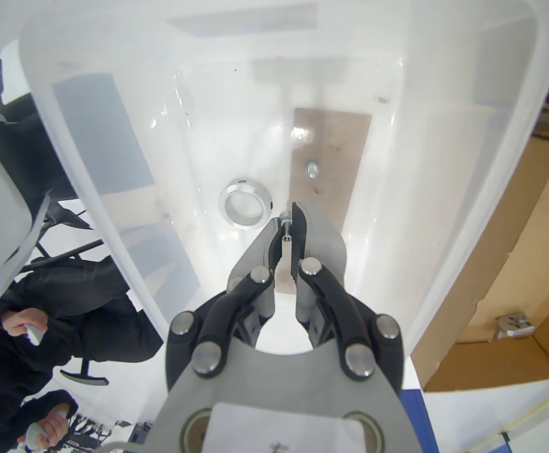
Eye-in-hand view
Question: Does the small screw seen at <285, 226> or the spot at pixel <117, 395> sit farther from the camera? Reply in plain English.
Answer: Seen from the camera, of the small screw seen at <285, 226> and the spot at pixel <117, 395> the further one is the spot at pixel <117, 395>.

Question: dist the small screw seen at <285, 226> to the spot at pixel <117, 395>? A rough figure will do. Reply in plain English.
Answer: The small screw seen at <285, 226> and the spot at pixel <117, 395> are 432 cm apart.

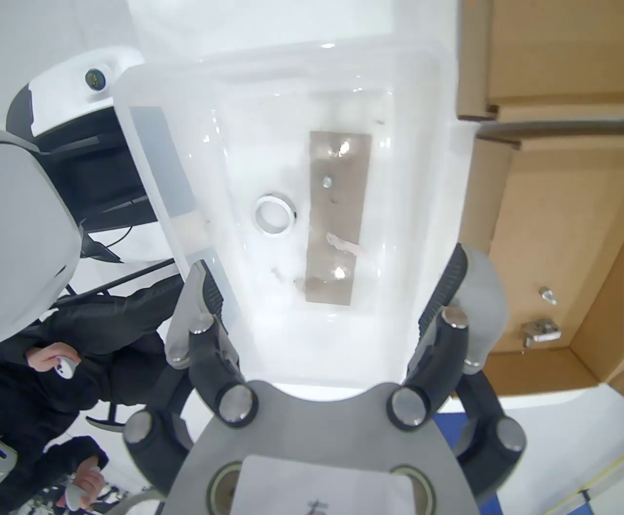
Question: Does the small round fastener seen at <327, 182> or the bracket-like clip seen at <542, 332> sit farther from the camera? Reply in plain English.
Answer: Seen from the camera, of the small round fastener seen at <327, 182> and the bracket-like clip seen at <542, 332> the further one is the bracket-like clip.

Question: dist the small round fastener seen at <327, 182> to the bracket-like clip seen at <542, 332>? A rough figure will do. Reply in plain English.
Answer: The small round fastener seen at <327, 182> and the bracket-like clip seen at <542, 332> are 34 cm apart.

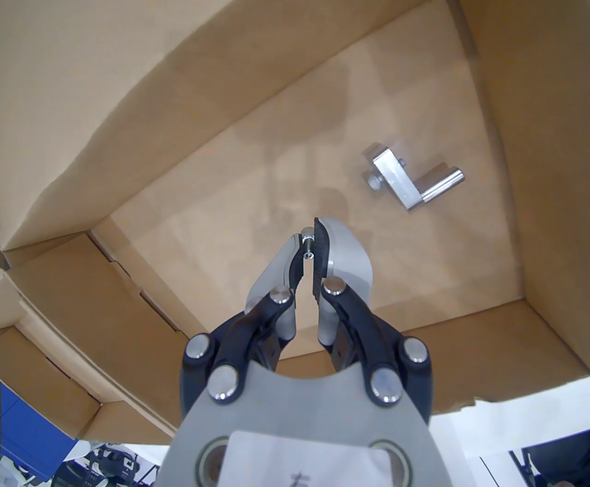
Question: Does the spot at pixel <183, 207> or the pin seen at <408, 179> sit farther from the camera? Reply in plain English.
Answer: Seen from the camera, of the spot at pixel <183, 207> and the pin seen at <408, 179> the further one is the spot at pixel <183, 207>.

Question: dist the small metal bolt seen at <308, 242> to the spot at pixel <367, 163>? A rough figure will do. Reply in plain English.
Answer: The small metal bolt seen at <308, 242> and the spot at pixel <367, 163> are 6 cm apart.

